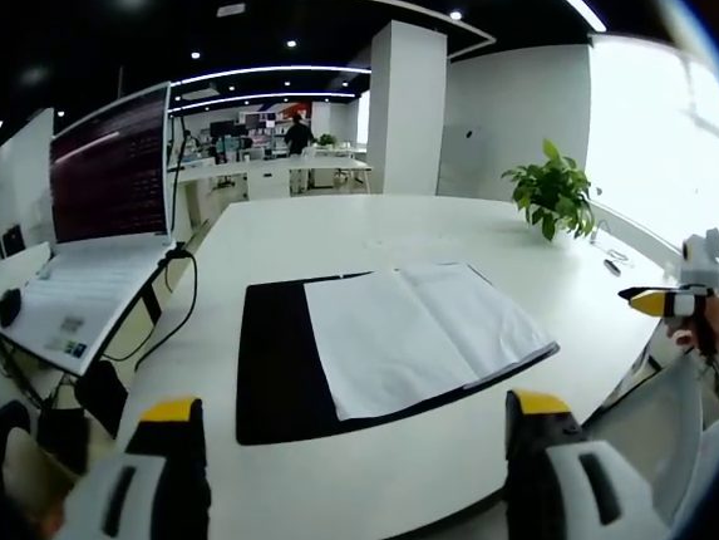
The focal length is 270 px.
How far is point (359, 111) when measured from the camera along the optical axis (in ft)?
20.27

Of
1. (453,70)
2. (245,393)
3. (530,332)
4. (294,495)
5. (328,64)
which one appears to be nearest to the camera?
(294,495)

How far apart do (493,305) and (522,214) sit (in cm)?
106.9

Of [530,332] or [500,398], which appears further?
[530,332]

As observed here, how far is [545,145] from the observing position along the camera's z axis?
78.5 centimetres

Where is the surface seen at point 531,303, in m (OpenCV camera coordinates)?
(0.362, 0.067, 0.467)

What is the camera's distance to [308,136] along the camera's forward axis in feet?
13.61

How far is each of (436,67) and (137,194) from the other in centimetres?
334.4

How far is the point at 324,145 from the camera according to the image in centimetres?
542.2

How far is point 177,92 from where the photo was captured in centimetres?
345.9

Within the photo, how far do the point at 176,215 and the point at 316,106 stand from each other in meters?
5.42

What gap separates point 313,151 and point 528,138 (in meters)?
2.62

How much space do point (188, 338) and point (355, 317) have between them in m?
0.27

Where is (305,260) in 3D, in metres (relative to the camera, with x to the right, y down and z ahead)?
(-0.122, -0.022, 0.588)

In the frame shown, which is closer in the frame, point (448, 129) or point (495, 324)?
point (495, 324)

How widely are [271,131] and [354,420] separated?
5.38 m

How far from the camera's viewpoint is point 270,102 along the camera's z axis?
563.9 centimetres

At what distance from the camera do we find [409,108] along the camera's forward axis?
2.58 metres

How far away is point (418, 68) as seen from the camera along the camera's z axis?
2.33m

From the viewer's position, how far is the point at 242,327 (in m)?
0.38

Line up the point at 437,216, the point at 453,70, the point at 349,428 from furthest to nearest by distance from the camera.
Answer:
the point at 453,70 → the point at 437,216 → the point at 349,428

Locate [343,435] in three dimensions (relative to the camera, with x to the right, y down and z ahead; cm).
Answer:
(-1.6, 17.3, 23.9)

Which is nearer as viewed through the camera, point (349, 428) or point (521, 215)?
point (349, 428)
